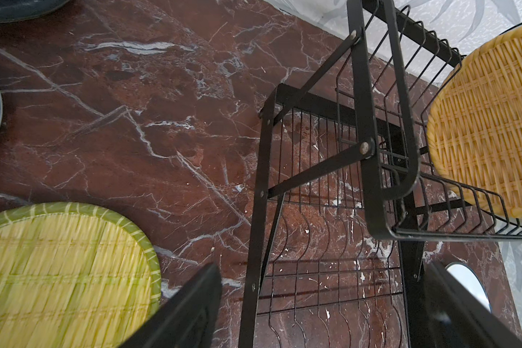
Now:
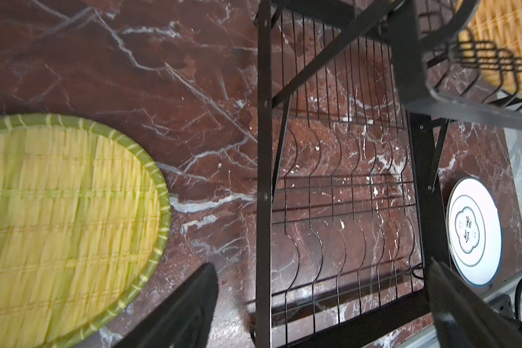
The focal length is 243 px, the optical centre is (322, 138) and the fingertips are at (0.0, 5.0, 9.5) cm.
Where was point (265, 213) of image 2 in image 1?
[251, 304]
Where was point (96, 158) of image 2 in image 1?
[100, 243]
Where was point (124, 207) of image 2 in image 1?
[116, 293]
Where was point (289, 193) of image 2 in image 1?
[276, 280]
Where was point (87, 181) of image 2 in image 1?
[88, 266]
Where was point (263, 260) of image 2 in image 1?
out of view
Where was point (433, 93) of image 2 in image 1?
[391, 232]
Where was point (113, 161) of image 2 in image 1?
[115, 246]
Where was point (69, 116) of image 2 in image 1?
[86, 204]
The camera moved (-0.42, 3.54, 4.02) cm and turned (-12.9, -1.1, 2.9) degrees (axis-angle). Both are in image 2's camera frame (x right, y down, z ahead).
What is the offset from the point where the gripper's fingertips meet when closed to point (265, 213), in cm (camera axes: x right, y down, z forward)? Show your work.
Same point in image 1: (251, 304)
Lens distortion: small, but non-square pixels can throw off triangulation
Depth ≈ 24.7 cm
Right of the camera ≈ -5.9 cm
Down from the camera ≈ 7.2 cm
Offset = (right, down, depth) - fingertips = (-5.9, 7.2, 24.7) - (0.0, 5.0, 9.5) = (-5.9, 2.2, 15.2) cm
Would the fingertips close on that exact spot? no
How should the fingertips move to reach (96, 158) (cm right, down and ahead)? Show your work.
Same point in image 1: (100, 243)
Lens distortion: small, but non-square pixels can throw off triangulation
Depth ≈ 22.6 cm
Right of the camera ≈ -21.2 cm
Down from the camera ≈ 1.7 cm
Offset = (right, down, depth) - fingertips = (-21.2, 1.7, 22.6) - (0.0, 5.0, 9.5) = (-21.2, -3.3, 13.1) cm
Would the fingertips close on that exact spot? no
